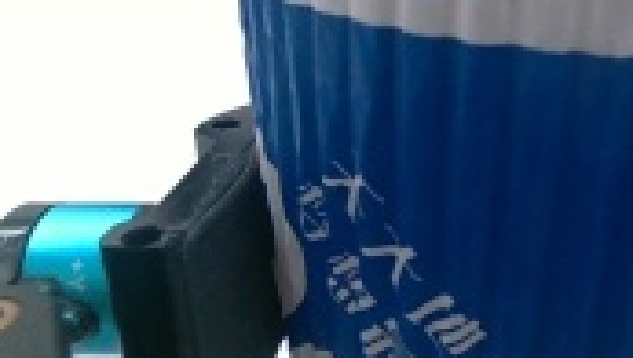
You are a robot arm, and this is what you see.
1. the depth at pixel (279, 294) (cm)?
Approximately 8.8 cm
